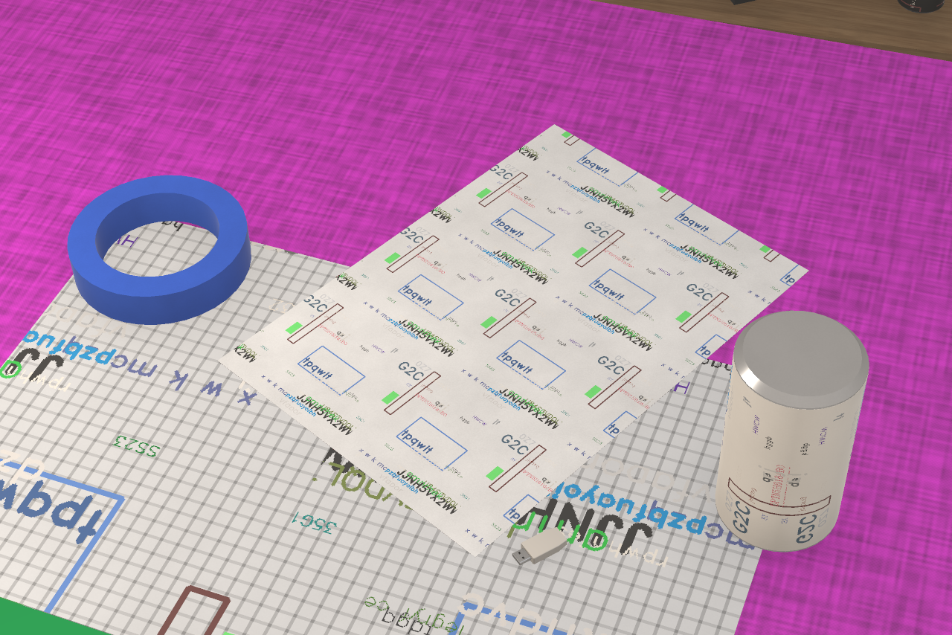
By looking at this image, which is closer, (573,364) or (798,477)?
(798,477)

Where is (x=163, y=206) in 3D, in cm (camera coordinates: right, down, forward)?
(-19.8, -7.0, 110.0)

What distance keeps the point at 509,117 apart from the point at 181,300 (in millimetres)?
275

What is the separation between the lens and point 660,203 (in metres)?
1.112

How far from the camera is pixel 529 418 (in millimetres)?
986

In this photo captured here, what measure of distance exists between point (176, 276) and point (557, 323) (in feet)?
0.753

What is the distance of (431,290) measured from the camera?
1.060 metres

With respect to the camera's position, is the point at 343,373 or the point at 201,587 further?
the point at 343,373

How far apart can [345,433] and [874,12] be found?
164.3 cm

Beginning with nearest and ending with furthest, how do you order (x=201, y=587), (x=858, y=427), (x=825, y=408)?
1. (x=825, y=408)
2. (x=201, y=587)
3. (x=858, y=427)

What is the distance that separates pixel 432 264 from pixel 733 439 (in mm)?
270

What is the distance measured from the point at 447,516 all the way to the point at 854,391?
0.233 m

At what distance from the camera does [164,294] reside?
1.028 metres

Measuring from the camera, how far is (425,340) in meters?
1.031

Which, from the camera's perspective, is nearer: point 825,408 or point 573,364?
point 825,408

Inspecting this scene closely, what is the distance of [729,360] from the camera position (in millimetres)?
1016

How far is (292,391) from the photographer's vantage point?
1.004 meters

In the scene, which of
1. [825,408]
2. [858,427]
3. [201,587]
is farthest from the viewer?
[858,427]

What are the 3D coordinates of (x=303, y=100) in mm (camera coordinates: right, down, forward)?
(-119, -150, 1195)

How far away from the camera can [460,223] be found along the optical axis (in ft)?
3.616

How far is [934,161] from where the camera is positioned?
113.8cm

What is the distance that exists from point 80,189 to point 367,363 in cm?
25.1

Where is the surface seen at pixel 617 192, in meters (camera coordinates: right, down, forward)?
(0.091, -0.080, 1.120)
